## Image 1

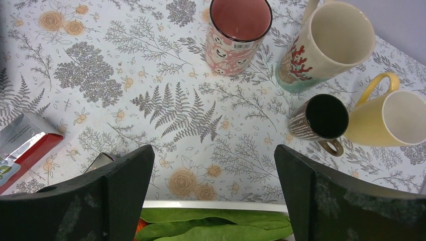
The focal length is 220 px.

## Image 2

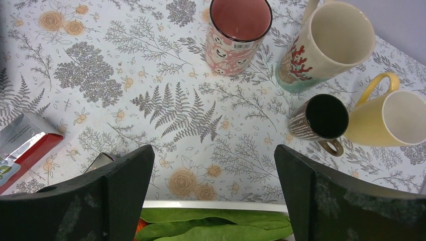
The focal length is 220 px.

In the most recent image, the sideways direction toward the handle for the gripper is right.
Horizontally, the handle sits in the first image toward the right.
